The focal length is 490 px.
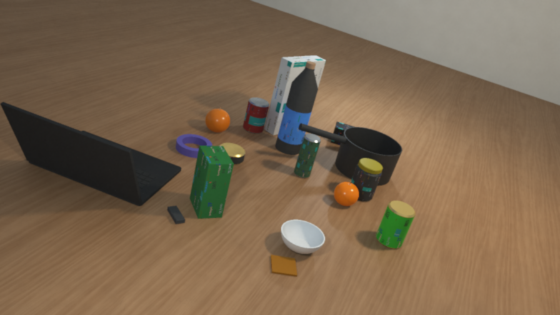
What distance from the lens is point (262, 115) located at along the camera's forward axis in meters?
1.71

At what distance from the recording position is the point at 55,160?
1200 millimetres

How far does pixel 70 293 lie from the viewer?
3.039 ft

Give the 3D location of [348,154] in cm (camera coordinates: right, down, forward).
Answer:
(22.1, -1.1, 159.2)

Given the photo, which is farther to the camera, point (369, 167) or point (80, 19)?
point (80, 19)

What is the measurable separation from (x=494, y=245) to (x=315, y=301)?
26.81 inches

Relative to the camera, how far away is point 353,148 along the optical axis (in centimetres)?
157.2

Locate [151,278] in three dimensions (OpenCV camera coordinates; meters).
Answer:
(-0.263, 0.248, 1.009)

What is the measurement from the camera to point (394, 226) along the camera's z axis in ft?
4.19

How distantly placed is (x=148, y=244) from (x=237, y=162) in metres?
0.47

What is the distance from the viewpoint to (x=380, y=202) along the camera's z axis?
1.52 metres

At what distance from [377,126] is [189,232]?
3.804ft

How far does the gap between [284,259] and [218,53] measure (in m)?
1.54

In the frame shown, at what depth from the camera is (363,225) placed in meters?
1.38

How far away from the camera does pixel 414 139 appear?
2.06 m

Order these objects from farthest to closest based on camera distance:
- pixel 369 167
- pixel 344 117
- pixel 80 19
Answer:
1. pixel 80 19
2. pixel 344 117
3. pixel 369 167

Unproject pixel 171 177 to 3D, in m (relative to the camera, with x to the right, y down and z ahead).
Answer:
(-0.295, 0.054, 1.342)

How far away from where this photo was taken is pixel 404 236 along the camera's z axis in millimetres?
1297

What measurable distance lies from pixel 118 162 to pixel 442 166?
1251 millimetres

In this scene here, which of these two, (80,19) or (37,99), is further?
(80,19)

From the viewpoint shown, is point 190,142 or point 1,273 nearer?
point 1,273

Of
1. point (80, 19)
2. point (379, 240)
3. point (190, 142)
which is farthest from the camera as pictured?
point (80, 19)

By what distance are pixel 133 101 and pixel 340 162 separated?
75.2 centimetres
